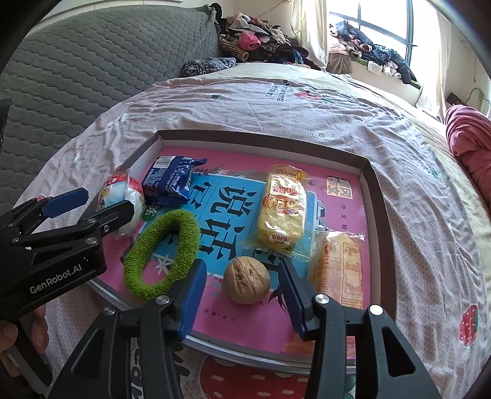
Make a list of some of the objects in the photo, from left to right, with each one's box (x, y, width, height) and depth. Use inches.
shallow rectangular box: [89, 130, 307, 244]; 4.5 in
green fuzzy ring: [124, 210, 76, 91]; 6.0 in
blue snack packet: [142, 156, 65, 49]; 7.2 in
wrapped bread snack: [257, 165, 50, 85]; 5.7 in
wrapped bread snack: [283, 231, 81, 128]; 4.5 in

